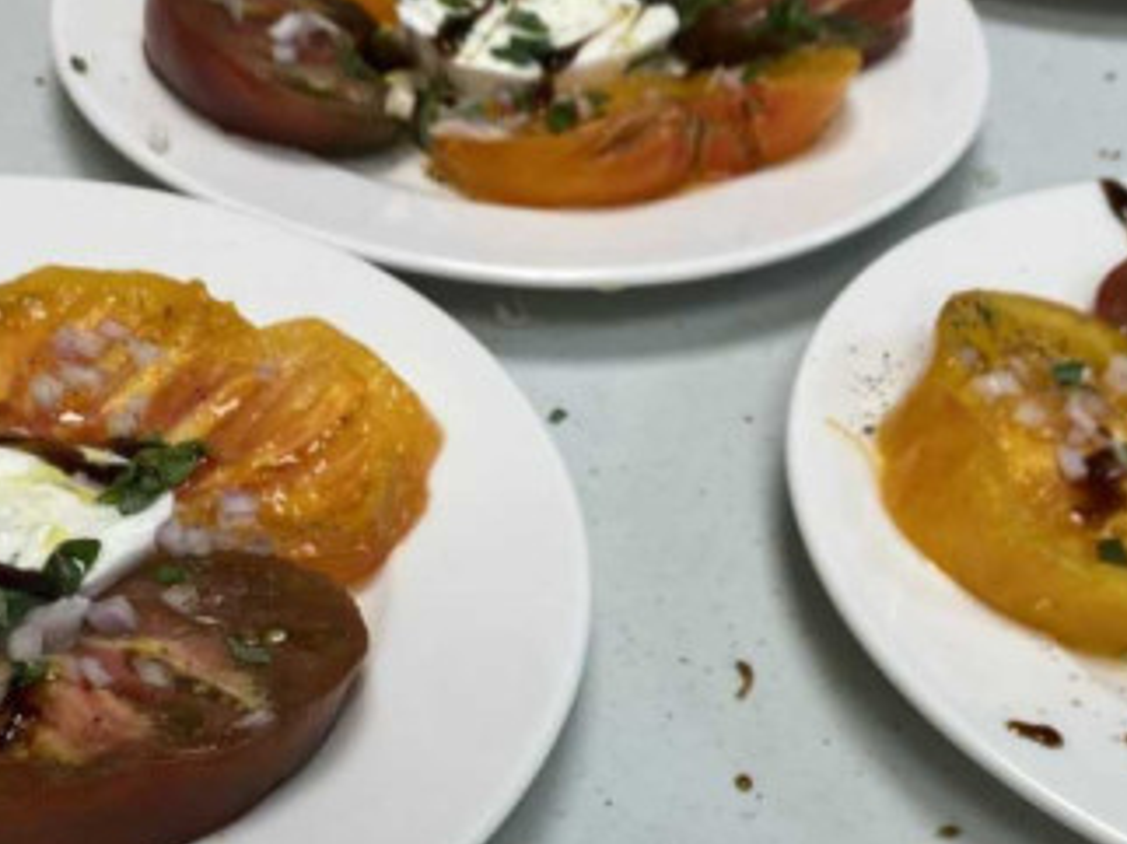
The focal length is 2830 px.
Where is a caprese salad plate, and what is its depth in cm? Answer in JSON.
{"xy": [516, 47], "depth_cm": 68.6}
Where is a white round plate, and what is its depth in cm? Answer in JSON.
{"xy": [404, 190], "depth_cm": 65.7}
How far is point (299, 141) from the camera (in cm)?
65.9
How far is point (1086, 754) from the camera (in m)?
0.548
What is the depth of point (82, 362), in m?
0.581
